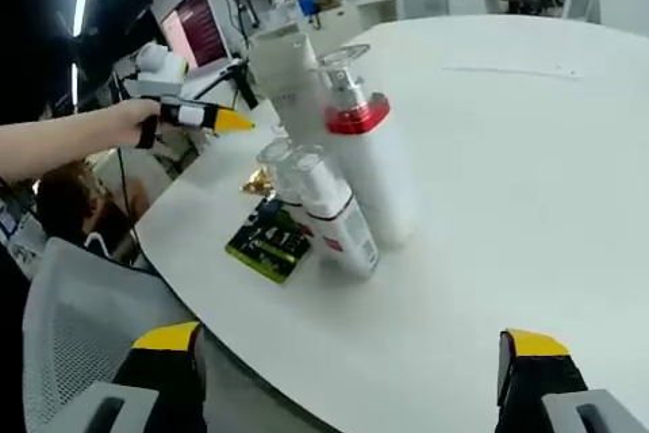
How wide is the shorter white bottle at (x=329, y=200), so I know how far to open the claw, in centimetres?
roughly 3.4 centimetres

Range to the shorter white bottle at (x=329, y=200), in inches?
roughly 7.0 inches

